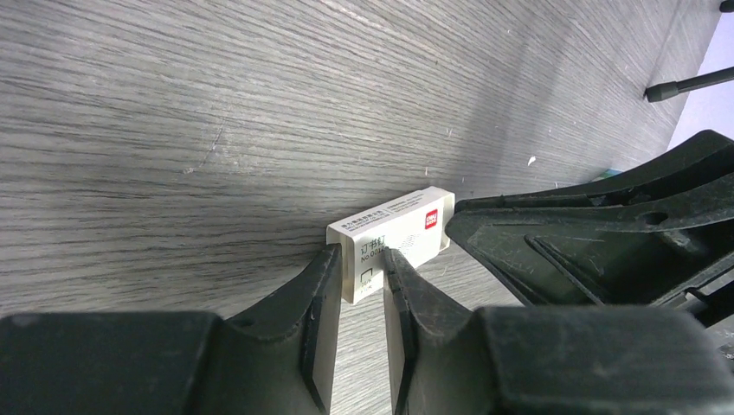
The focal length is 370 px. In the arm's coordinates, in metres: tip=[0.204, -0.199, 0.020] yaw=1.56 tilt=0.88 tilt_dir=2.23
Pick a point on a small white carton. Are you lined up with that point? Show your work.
Small white carton: pixel (401, 225)
Going straight down, the gripper lands at: (358, 254)
Gap right in the picture ≈ 0.018 m
Gap up in the picture ≈ 0.009 m
Picture right, in the arm's axes = (cos(yaw), sin(yaw)) = (cos(1.56), sin(1.56)) = (0.011, 1.000)
Picture up, in the arm's axes = (-sin(yaw), cos(yaw)) = (-1.000, 0.011)
Move = gap right × picture right + gap up × picture up = 0.018 × (0.011, 1.000) + 0.009 × (-1.000, 0.011) = (-0.009, 0.018) m
Target = tip + move = (0.204, -0.199) + (-0.009, 0.018) = (0.195, -0.181) m
Distance to move = √((-0.009)² + 0.018²) = 0.02012 m
Lined up (within 0.02 m)? 0.02012 ≥ 0.02, so no
